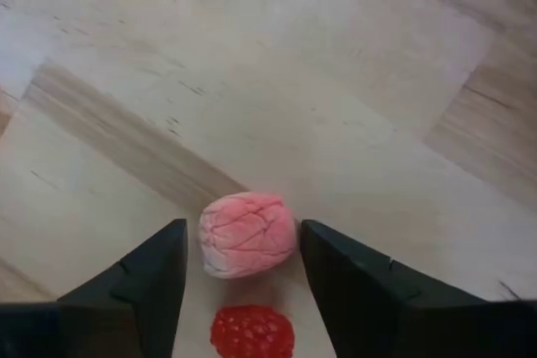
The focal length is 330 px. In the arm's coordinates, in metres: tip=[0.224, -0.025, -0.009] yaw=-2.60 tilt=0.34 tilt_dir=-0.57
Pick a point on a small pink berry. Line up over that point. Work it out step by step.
Small pink berry: pixel (246, 234)
Where the gripper would land: (254, 235)
Gap right in the image ≈ -0.003 m
Gap up in the image ≈ 0.002 m
Image right, in the arm's axes = (cos(yaw), sin(yaw)) = (cos(-2.60), sin(-2.60)) = (-0.857, -0.516)
Image up, in the arm's axes = (-sin(yaw), cos(yaw)) = (0.516, -0.857)
Move = gap right × image right + gap up × image up = -0.003 × (-0.857, -0.516) + 0.002 × (0.516, -0.857) = (0.004, 0.000) m
Goal = tip + move = (0.224, -0.025) + (0.004, 0.000) = (0.228, -0.025) m
Length of the move = √(0.004² + 0.000²) = 0.004 m
Already lined up (within 0.02 m)? 0.004 < 0.02, so yes
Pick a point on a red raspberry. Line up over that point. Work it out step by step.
Red raspberry: pixel (251, 331)
Where the gripper would land: (254, 235)
Gap right in the image ≈ -0.001 m
Gap up in the image ≈ -0.030 m
Image right, in the arm's axes = (cos(yaw), sin(yaw)) = (cos(-2.60), sin(-2.60)) = (-0.857, -0.516)
Image up, in the arm's axes = (-sin(yaw), cos(yaw)) = (0.516, -0.857)
Move = gap right × image right + gap up × image up = -0.001 × (-0.857, -0.516) + (-0.030) × (0.516, -0.857) = (-0.015, 0.026) m
Goal = tip + move = (0.224, -0.025) + (-0.015, 0.026) = (0.209, 0.001) m
Length of the move = √((-0.015)² + 0.026²) = 0.030 m
Already lined up (within 0.02 m)? 0.030 ≥ 0.02, so no
